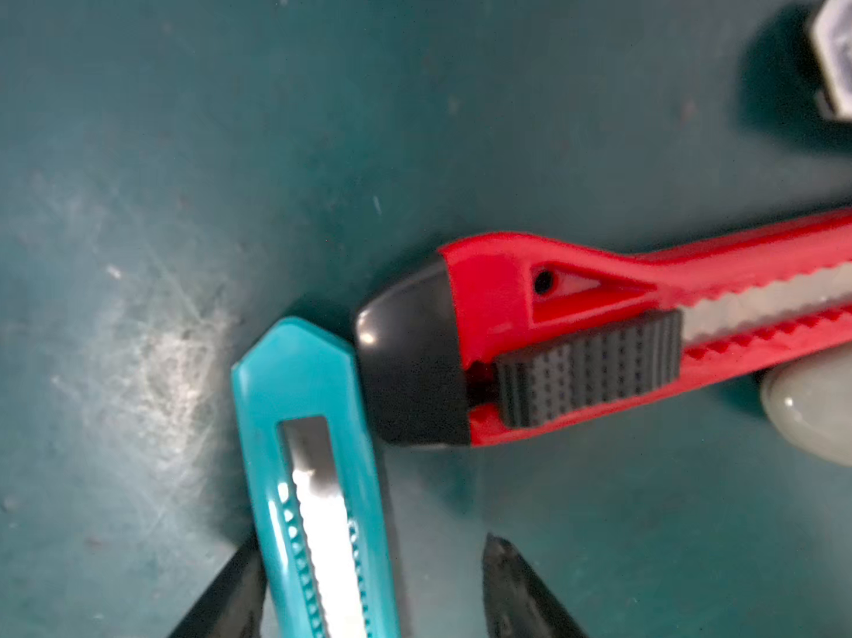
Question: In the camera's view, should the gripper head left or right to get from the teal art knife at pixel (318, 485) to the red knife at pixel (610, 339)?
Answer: Right

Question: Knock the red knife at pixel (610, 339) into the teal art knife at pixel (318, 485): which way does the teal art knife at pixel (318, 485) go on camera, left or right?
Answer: Left

